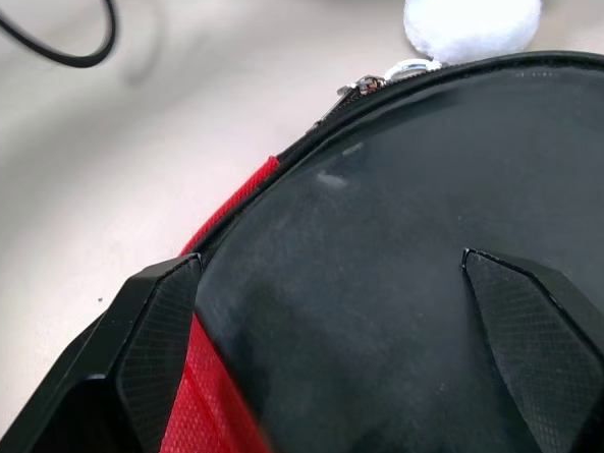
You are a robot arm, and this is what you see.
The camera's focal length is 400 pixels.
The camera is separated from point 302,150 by 0.127 m.
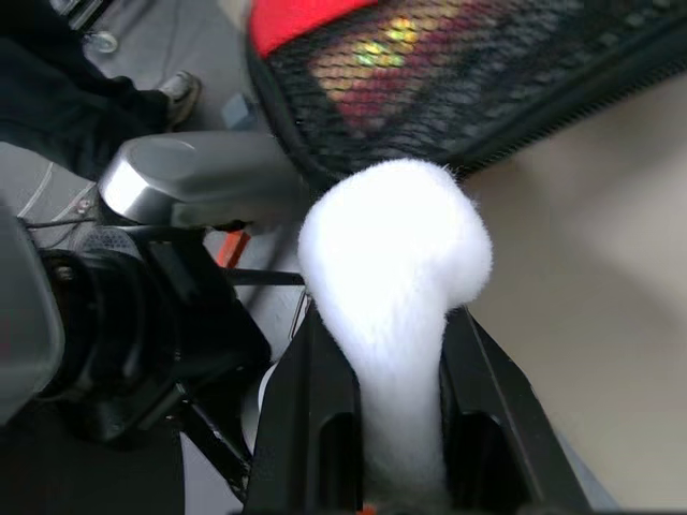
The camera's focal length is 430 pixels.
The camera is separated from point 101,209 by 0.323 m.
